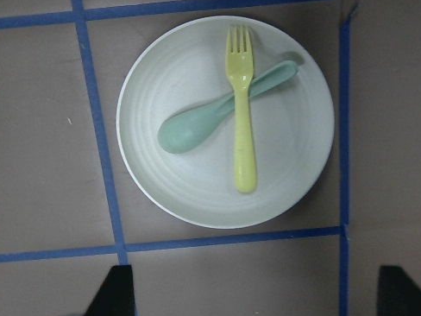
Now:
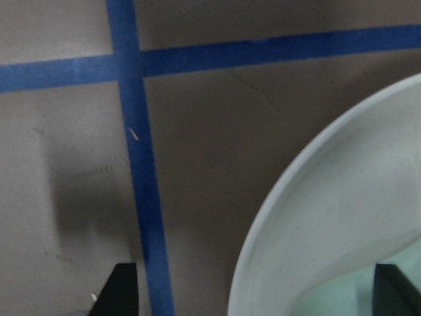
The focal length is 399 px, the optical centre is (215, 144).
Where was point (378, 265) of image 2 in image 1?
on the gripper
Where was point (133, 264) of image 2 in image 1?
on the gripper
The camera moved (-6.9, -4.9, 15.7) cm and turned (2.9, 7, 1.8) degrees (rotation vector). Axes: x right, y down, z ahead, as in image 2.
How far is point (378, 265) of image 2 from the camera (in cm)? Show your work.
Match in image 1: it moves with the camera, so can't triangulate
Depth by eye: about 14.3 cm
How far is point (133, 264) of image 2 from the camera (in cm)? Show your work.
Match in image 1: it moves with the camera, so can't triangulate
Depth by eye: about 14.6 cm
